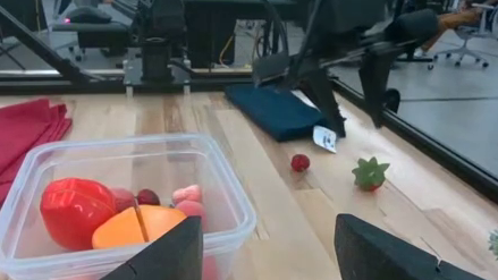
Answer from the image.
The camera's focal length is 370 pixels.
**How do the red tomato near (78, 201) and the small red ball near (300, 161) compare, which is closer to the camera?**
the red tomato

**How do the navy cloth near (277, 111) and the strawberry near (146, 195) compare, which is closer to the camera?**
the strawberry

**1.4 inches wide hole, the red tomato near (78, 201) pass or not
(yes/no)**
no

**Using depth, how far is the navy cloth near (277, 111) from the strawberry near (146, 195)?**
around 305 millimeters

